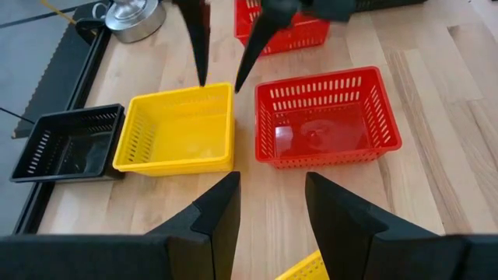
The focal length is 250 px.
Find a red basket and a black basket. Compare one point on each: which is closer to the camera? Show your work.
Red basket: pixel (325, 124), depth ≈ 33.8 cm
Black basket: pixel (70, 148), depth ≈ 42.1 cm
Compare the depths: 33.8 < 42.1
Closer to the camera: red basket
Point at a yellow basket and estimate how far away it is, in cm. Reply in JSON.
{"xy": [177, 134], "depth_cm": 38.5}
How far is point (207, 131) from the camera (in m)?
0.38
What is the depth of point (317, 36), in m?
0.39
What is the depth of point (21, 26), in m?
2.38
